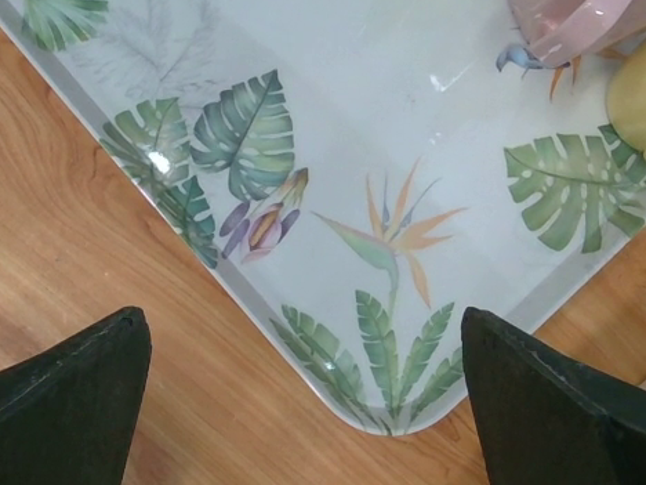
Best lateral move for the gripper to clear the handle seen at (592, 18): left.
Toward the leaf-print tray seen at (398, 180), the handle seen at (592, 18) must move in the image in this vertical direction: down.
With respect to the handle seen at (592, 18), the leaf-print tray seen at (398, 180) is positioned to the left in the frame.
